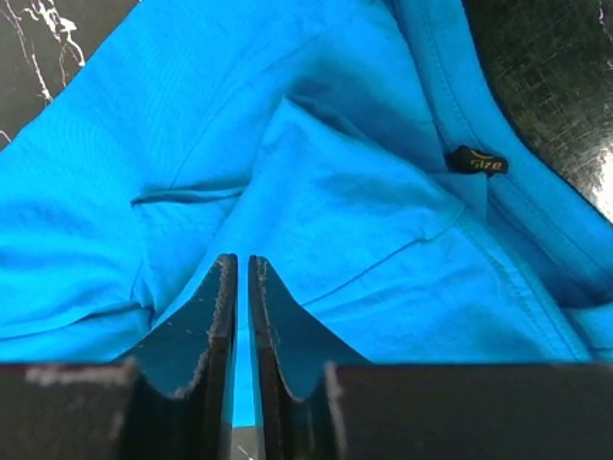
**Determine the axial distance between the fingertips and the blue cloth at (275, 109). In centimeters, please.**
Approximately 9.4 cm.

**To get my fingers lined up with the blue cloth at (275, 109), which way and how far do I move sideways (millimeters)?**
Should be 14 mm to the right.

